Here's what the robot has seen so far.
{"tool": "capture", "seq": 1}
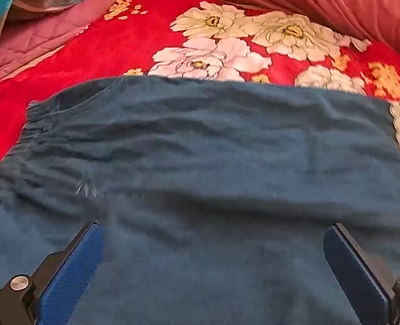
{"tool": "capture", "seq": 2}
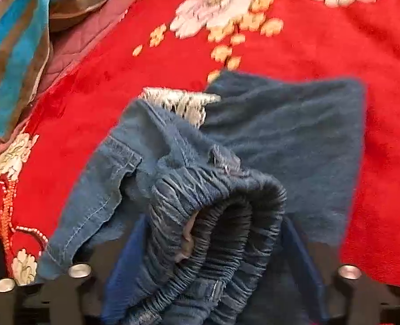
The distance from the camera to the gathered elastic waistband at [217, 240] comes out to 117 mm.
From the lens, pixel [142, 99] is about 208 mm away.
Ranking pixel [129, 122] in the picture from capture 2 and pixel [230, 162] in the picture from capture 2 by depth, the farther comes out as pixel [129, 122] in the picture from capture 2.
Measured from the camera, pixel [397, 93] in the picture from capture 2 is 143 mm away.
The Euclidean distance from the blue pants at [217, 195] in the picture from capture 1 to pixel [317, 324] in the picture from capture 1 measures 124 mm.
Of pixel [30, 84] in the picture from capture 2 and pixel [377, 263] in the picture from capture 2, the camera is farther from pixel [30, 84] in the picture from capture 2.
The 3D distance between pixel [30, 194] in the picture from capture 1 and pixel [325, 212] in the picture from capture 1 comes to 257 mm.
